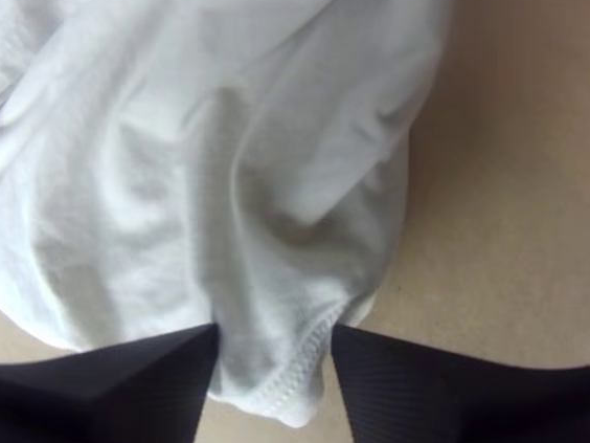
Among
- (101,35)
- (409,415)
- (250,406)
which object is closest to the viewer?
(409,415)

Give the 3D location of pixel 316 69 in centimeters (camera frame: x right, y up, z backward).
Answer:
(0.9, 5.8, -13.0)

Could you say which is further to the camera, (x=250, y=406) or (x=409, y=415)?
(x=250, y=406)

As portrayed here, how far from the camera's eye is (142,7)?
0.425 feet

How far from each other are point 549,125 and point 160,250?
0.193 metres

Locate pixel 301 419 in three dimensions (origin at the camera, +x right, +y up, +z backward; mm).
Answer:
(3, -66, -109)

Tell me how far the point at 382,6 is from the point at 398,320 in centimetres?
13.4

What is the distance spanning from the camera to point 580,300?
0.450 ft

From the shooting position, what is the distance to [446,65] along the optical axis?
150mm

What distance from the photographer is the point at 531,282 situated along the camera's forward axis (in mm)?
138

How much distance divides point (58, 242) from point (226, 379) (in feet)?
0.280

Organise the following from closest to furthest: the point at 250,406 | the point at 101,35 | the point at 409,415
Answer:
the point at 409,415
the point at 250,406
the point at 101,35

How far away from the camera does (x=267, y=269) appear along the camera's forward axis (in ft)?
0.362

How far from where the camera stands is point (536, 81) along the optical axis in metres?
0.152

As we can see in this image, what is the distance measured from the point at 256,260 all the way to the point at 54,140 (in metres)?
0.099

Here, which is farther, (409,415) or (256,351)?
(256,351)

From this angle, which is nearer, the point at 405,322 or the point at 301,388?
the point at 301,388

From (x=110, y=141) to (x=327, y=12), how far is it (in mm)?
104

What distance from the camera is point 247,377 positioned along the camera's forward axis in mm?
104

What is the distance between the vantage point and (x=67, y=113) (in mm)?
124

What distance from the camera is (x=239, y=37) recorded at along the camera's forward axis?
0.132 m

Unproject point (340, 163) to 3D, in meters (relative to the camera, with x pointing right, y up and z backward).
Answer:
(0.015, 0.019, -0.120)

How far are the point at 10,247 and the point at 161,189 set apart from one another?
0.078 m
